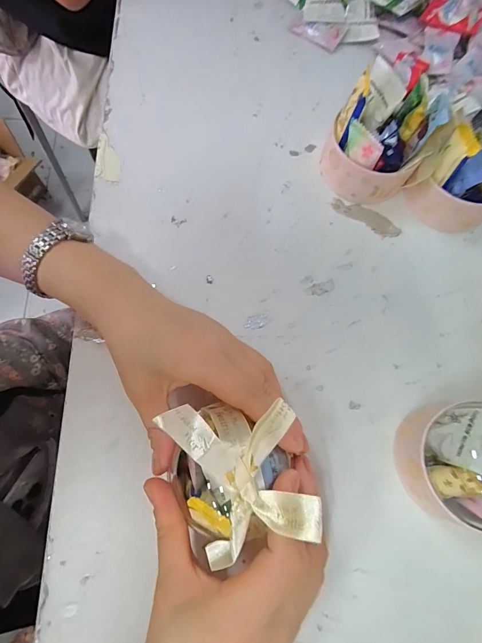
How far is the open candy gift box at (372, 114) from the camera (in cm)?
30.0
